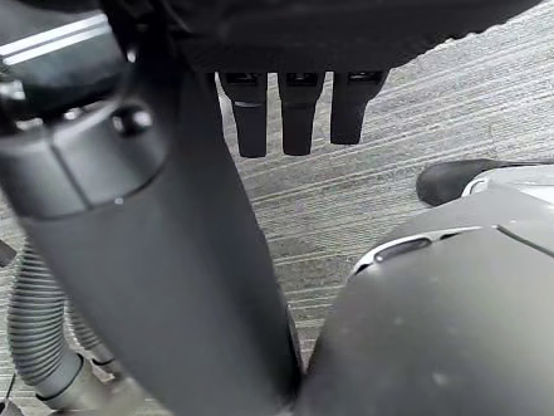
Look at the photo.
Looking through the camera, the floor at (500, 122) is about 0.525 m away.
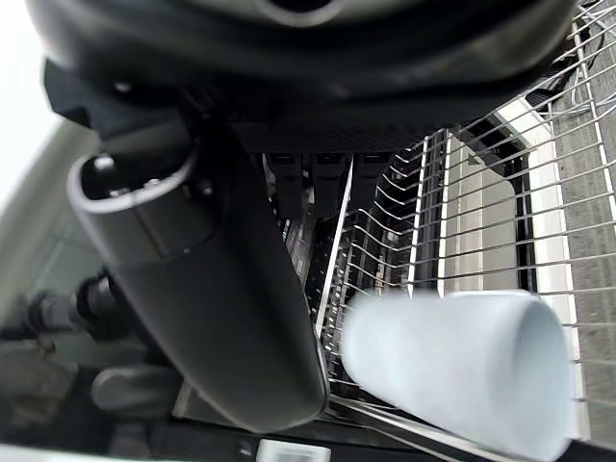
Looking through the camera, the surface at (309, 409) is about 0.089 m away.
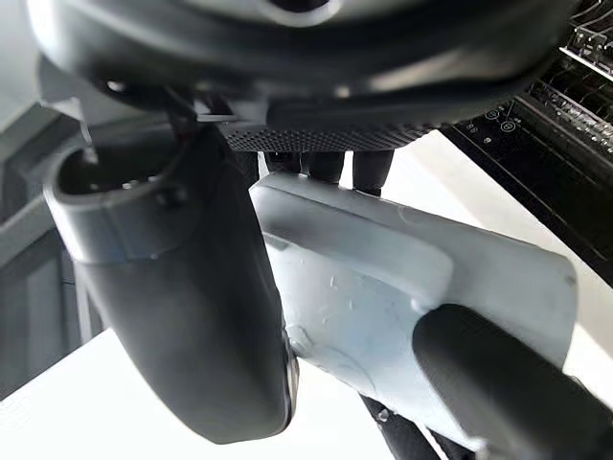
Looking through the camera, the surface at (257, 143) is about 0.077 m away.
